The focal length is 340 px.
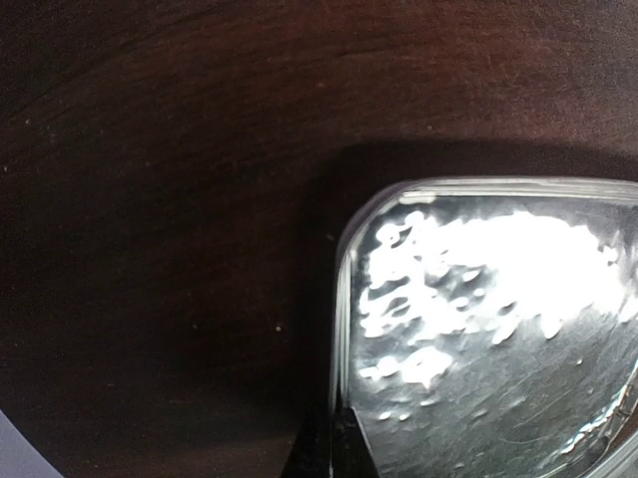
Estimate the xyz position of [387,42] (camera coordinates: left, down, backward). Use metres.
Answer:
(-0.013, -0.047, -0.065)

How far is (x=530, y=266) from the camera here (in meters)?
0.09

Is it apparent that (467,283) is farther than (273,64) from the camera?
Yes

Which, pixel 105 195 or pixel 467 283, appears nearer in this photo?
pixel 105 195

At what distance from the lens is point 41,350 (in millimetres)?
69

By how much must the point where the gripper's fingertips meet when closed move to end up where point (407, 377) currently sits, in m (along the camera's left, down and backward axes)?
(-0.022, -0.015, 0.002)

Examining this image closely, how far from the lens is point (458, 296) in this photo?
3.49 inches

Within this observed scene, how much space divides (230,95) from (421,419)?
0.11 meters

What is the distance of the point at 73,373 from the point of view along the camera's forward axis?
0.240 ft

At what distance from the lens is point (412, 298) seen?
85mm

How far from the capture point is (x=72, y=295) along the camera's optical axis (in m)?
0.07

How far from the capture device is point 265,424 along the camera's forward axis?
9.1 cm

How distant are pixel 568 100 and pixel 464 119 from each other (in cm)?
4.4

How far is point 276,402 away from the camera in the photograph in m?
0.09

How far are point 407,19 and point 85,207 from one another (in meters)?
0.09

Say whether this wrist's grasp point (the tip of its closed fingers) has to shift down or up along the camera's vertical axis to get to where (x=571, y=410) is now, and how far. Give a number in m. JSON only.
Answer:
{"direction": "down", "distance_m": 0.027}

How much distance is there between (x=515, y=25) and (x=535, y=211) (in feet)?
0.18

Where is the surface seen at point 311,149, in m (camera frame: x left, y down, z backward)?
(0.004, -0.021, -0.070)

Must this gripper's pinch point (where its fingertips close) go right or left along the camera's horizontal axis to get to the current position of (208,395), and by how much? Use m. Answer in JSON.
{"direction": "left", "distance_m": 0.034}

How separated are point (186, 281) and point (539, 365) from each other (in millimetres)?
124

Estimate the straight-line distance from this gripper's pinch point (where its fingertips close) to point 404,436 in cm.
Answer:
2.6

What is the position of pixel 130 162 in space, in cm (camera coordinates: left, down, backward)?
(4.3, -1.9, -6.2)

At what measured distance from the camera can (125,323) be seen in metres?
0.07

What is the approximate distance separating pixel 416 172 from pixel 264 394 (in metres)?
0.07
